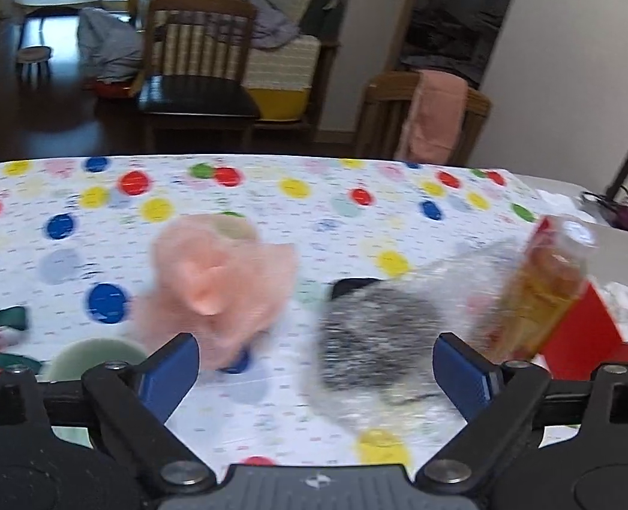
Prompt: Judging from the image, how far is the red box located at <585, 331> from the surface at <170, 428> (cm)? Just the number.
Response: 40.0

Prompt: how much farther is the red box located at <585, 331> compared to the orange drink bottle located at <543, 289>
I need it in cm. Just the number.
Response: 6.8

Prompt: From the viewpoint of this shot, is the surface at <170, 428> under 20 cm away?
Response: No.

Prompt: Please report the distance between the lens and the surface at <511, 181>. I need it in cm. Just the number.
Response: 79.7

